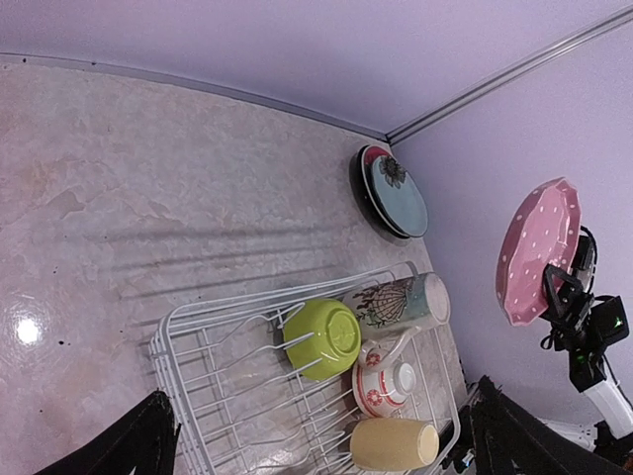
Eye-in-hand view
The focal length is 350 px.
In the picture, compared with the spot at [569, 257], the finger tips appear lower.
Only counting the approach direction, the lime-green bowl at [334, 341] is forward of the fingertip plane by 0.25 m.
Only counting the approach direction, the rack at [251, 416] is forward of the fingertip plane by 0.18 m.
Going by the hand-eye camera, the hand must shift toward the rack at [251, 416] down.
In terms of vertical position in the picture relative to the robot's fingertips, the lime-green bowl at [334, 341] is further up.
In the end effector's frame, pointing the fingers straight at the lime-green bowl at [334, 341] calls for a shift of 0.02 m right and 0.20 m down.
